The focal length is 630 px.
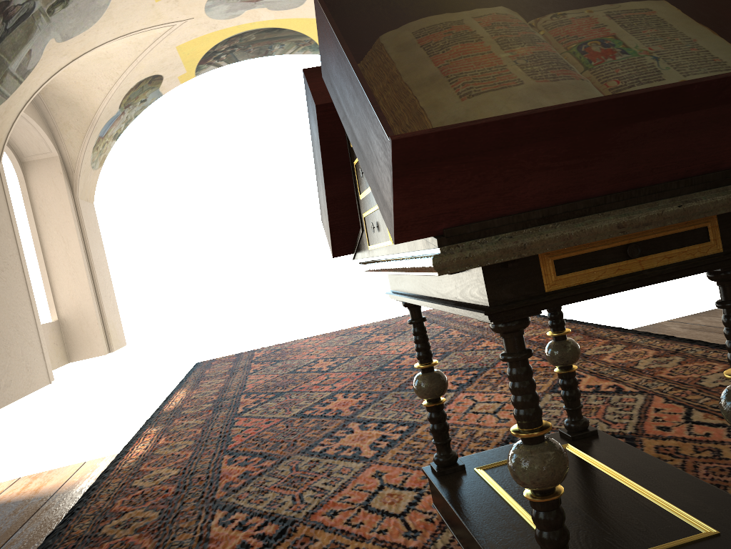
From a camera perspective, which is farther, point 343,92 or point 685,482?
point 685,482

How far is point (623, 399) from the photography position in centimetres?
384

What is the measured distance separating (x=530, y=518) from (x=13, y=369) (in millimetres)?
10737

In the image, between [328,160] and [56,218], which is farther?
[56,218]

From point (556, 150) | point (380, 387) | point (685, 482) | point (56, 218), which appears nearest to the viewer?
point (556, 150)

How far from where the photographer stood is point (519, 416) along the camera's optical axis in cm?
163

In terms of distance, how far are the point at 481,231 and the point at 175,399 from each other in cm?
644

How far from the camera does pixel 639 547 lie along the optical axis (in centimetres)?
188

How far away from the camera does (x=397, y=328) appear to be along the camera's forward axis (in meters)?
9.30

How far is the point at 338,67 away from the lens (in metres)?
1.63

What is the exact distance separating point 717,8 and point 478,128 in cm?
80

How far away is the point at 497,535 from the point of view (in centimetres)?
213

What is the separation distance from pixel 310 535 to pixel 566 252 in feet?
6.29

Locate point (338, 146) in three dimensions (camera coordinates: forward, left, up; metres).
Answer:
(2.46, 0.10, 0.55)

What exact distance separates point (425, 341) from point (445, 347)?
4.20m

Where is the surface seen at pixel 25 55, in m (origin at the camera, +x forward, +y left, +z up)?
(11.37, 6.11, 4.16)

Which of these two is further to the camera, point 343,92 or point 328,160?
point 328,160

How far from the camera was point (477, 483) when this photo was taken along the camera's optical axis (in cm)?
260

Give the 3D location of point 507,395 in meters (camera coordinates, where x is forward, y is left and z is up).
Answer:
(4.47, -1.00, -0.76)

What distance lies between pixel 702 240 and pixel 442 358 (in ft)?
15.6

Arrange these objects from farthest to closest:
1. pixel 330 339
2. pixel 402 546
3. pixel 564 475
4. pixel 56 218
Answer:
1. pixel 56 218
2. pixel 330 339
3. pixel 402 546
4. pixel 564 475

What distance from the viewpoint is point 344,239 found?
284cm

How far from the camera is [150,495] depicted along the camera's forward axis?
3929mm
